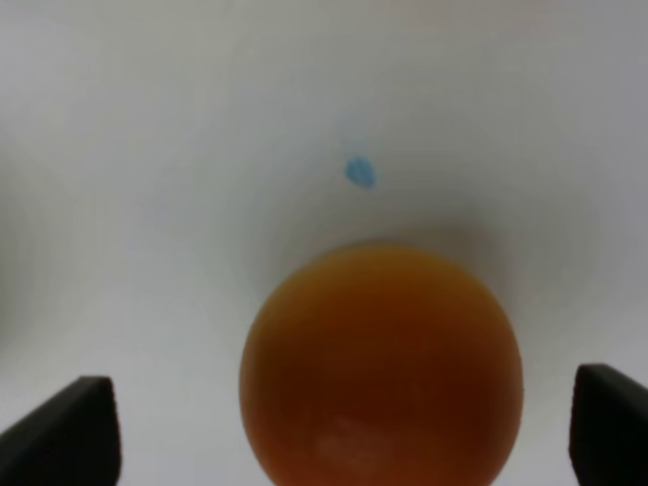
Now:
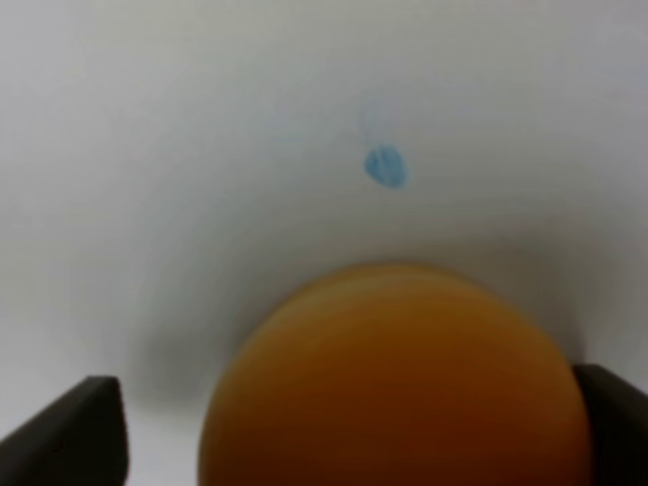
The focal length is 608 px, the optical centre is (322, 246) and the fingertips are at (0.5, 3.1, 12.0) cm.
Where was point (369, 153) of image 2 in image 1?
[349, 164]
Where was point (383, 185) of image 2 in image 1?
[360, 187]
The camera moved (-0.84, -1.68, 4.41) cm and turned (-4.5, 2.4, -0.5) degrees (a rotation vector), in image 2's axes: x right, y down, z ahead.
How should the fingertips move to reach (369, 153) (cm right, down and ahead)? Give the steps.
Match in image 1: (349, 164)
Lens distortion: small
Without the rotation = (349, 164) rotated by (4.5, -2.4, 0.5) degrees = (325, 115)
Parallax in x = 325 − 369 = -44 px
Pixels from centre = 325 − 322 = 3 px
Depth = (focal length × move right − pixels from centre × move ahead) / parallax = (608 × (-0.84) − 3 × 4.41) / (-44) = (-510.72 − 13.23) / (-44) = -523.95 / (-44) = 11.9 cm
Right of the camera = (x − centre x) × depth / focal length = (369 − 322) × 11.9 / 608 = 0.9 cm
Down from the camera = (y − centre y) × depth / focal length = (153 − 246) × 11.9 / 608 = -1.8 cm
From the fingertips = (right, down, depth) − fingertips = (0.9, -1.8, 11.9) − (0.5, 3.1, 12.0) = (0.4, -4.9, -0.1) cm
Between the fingers? no
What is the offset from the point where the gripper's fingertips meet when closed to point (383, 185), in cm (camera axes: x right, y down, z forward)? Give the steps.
Match in image 1: (360, 187)
Lens distortion: small
Without the rotation = (360, 187) rotated by (4.5, -2.4, 0.5) degrees = (335, 139)
Parallax in x = 335 − 383 = -48 px
Pixels from centre = 335 − 322 = 13 px
Depth = (focal length × move right − pixels from centre × move ahead) / parallax = (608 × (-0.84) − 13 × 4.41) / (-48) = (-510.72 − 57.33) / (-48) = -568.05 / (-48) = 11.8 cm
Right of the camera = (x − centre x) × depth / focal length = (383 − 322) × 11.8 / 608 = 1.2 cm
Down from the camera = (y − centre y) × depth / focal length = (185 − 246) × 11.8 / 608 = -1.2 cm
From the fingertips = (right, down, depth) − fingertips = (1.2, -1.2, 11.8) − (0.5, 3.1, 12.0) = (0.7, -4.3, -0.2) cm
Between the fingers? no
